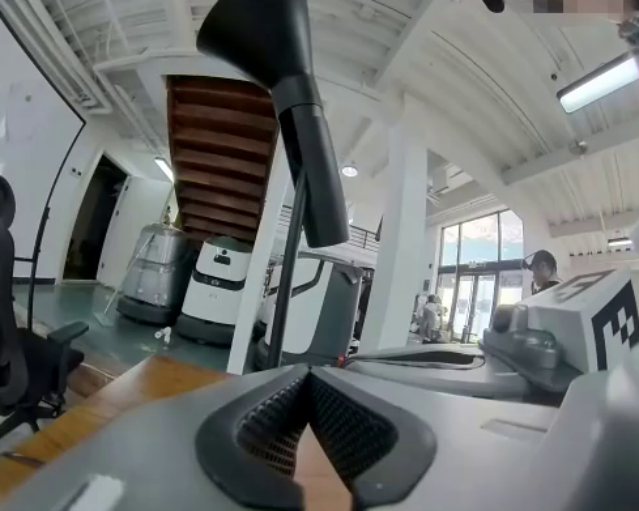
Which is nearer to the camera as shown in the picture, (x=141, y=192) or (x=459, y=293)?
(x=141, y=192)

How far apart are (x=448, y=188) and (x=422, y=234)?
651.8cm

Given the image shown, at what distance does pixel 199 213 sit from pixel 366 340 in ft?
9.134

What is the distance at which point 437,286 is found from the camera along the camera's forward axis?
7271 mm

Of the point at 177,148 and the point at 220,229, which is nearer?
the point at 177,148

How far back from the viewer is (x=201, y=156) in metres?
2.062

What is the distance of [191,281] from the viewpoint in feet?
5.619

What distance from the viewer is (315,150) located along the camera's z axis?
0.534 feet

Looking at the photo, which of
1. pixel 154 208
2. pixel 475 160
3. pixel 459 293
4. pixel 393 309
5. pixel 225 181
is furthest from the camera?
pixel 459 293

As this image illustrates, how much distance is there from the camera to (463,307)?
5.901 metres

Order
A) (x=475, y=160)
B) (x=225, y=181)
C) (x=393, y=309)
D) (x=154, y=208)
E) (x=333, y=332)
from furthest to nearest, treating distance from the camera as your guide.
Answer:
(x=154, y=208), (x=225, y=181), (x=475, y=160), (x=333, y=332), (x=393, y=309)

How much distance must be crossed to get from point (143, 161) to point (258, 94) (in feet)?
8.906

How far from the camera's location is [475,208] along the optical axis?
5894 millimetres

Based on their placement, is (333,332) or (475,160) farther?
(475,160)

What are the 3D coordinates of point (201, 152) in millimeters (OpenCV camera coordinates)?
(-1417, -1300, 2063)

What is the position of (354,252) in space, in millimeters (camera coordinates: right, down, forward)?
(1250, -100, 6950)

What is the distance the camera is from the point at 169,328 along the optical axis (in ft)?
4.351

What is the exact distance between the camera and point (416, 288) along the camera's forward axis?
124.2 cm

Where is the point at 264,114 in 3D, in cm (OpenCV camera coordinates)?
(-55.7, -151.1, 182.5)

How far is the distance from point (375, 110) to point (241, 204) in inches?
78.39

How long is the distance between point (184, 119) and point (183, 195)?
3.385 feet

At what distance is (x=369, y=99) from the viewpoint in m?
1.451

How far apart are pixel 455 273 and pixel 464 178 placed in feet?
11.100
